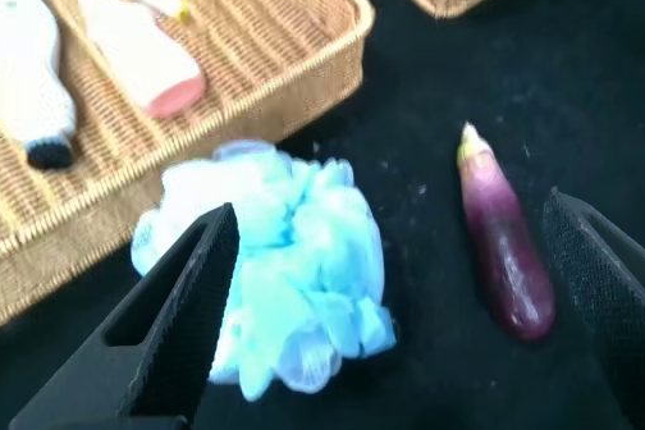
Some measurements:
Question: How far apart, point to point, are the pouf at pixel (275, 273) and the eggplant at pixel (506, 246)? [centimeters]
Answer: 16.4 cm

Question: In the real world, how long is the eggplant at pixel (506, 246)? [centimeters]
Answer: 17.2 cm

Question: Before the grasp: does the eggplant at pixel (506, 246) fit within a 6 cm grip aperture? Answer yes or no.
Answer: yes

